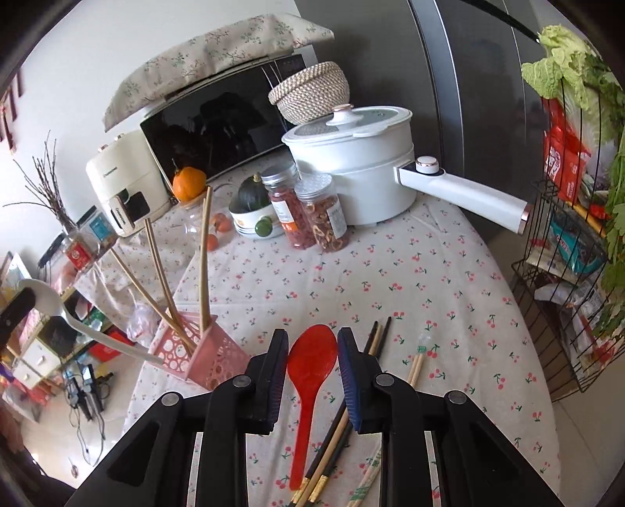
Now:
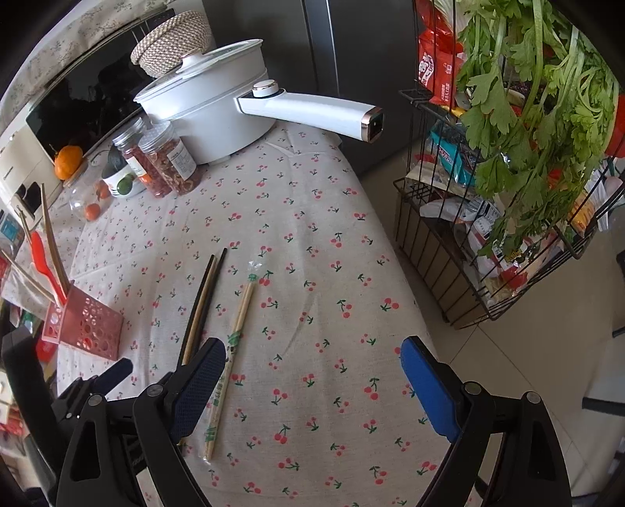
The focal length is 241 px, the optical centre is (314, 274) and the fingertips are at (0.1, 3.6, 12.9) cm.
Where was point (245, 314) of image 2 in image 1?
[416, 383]
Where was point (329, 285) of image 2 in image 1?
[487, 361]
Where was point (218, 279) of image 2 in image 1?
[384, 347]
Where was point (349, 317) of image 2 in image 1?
[502, 388]
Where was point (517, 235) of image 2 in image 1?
[618, 318]
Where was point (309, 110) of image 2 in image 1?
[474, 197]
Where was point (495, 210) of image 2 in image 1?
[597, 295]
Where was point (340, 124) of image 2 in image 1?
[500, 215]
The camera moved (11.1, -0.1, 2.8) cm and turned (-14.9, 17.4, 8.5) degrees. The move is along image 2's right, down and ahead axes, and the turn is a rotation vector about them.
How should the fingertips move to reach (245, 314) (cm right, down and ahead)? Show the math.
Same point in image 1: (416, 383)
Lens distortion: too large to triangulate
Depth by eye: about 23.3 cm
Right of the camera: about -6.9 cm
Down from the camera: about 4.0 cm
Offset = (right, down, depth) - fingertips = (-6.9, 4.0, 23.3) - (0.1, 3.6, 12.9) = (-7.0, 0.4, 10.4) cm
If I closed now, would that point be between the fingertips? no
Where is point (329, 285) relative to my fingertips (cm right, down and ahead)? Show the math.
Same point in image 1: (487, 361)
Lens distortion: too large to triangulate
Depth by eye: about 23.3 cm
Right of the camera = (x - centre x) * depth / focal length = (329 - 314) * 23.3 / 241 = 1.5 cm
Down from the camera = (y - centre y) * depth / focal length = (285 - 274) * 23.3 / 241 = 1.1 cm
Offset = (right, down, depth) - fingertips = (1.5, 1.1, 23.3) - (0.1, 3.6, 12.9) = (1.4, -2.5, 10.4) cm
If I closed now, would that point be between the fingertips? no
